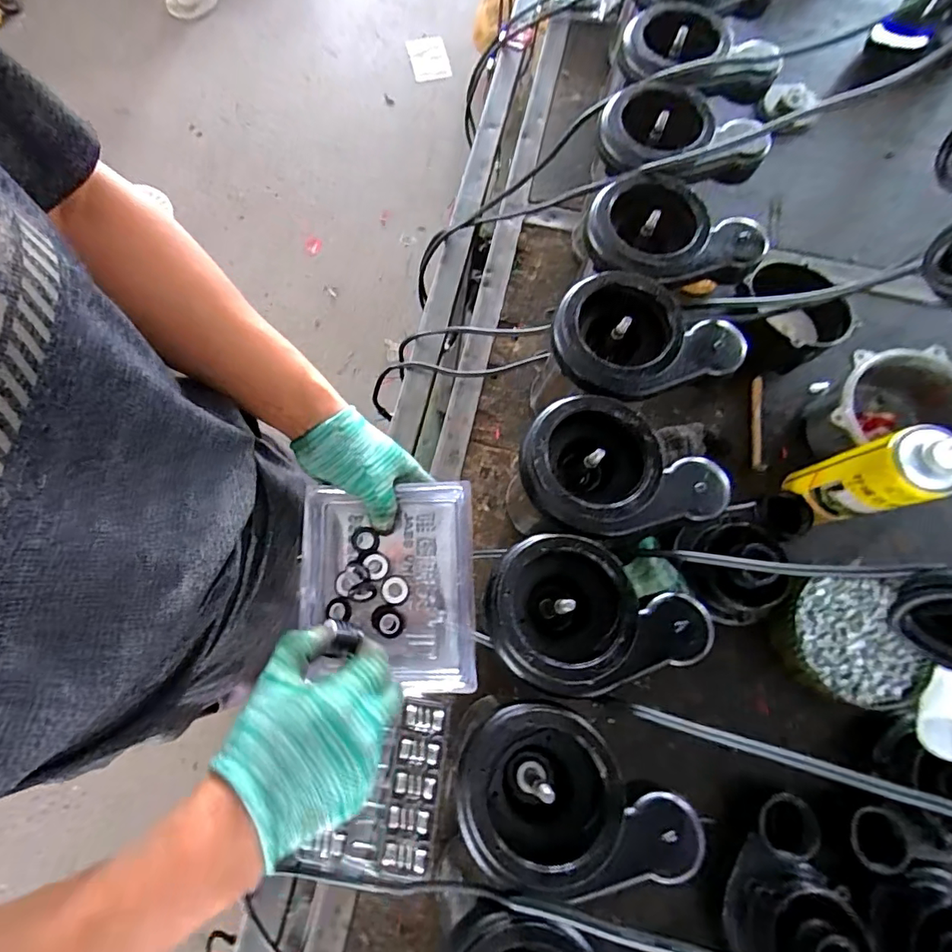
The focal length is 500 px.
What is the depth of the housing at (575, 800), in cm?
37.3
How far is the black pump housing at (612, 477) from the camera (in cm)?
44.8
